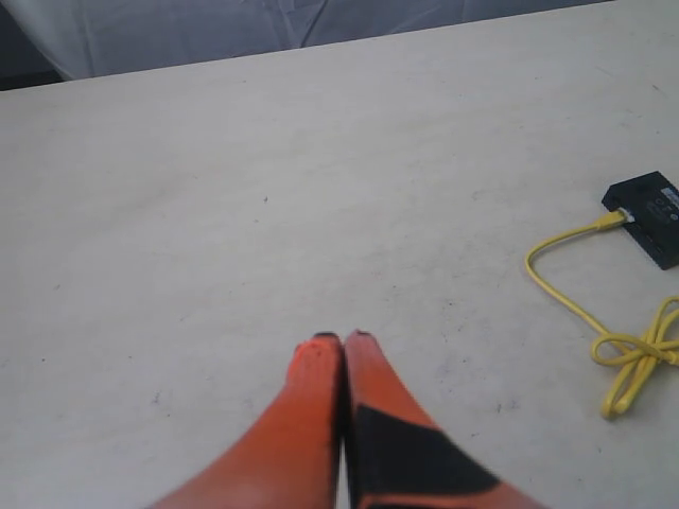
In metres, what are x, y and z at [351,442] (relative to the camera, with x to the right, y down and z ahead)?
(0.003, 0.038, 0.094)

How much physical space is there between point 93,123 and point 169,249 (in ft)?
0.650

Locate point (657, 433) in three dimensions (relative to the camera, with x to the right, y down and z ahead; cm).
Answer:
(22.0, 13.9, 36.3)

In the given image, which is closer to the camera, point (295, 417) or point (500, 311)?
point (295, 417)

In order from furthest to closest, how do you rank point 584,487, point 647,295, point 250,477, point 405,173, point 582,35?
point 582,35 → point 405,173 → point 647,295 → point 584,487 → point 250,477

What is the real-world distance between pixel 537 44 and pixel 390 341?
446mm

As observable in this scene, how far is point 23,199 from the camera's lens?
493 mm

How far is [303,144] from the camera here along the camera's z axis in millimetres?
538

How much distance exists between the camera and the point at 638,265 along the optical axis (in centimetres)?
44.8

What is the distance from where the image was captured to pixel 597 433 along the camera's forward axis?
14.28 inches

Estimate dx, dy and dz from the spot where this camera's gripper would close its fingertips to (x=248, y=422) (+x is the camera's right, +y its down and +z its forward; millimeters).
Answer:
(-64, 102, 247)

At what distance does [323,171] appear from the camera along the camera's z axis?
515 millimetres

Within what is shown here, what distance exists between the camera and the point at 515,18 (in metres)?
0.680

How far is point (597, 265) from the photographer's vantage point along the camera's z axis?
1.468 ft

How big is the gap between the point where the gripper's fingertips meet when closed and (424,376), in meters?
0.285

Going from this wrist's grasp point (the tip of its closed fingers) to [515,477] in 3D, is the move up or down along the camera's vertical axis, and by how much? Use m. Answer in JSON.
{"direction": "down", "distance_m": 0.130}

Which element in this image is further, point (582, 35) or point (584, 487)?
point (582, 35)

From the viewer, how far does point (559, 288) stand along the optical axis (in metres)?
0.433

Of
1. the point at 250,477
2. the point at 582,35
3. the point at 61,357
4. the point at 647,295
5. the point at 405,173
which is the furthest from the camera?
the point at 582,35

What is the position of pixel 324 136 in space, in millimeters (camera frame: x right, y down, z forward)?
(-14, -99, 546)

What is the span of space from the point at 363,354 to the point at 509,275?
366 millimetres

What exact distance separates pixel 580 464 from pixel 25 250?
465 mm

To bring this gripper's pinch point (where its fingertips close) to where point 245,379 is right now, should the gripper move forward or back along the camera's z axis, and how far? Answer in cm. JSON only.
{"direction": "forward", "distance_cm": 26.7}

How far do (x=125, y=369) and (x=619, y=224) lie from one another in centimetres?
42.6

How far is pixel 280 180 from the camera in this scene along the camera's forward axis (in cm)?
50.7

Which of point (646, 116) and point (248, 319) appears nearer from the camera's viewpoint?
point (248, 319)

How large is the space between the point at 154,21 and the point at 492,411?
0.597 m
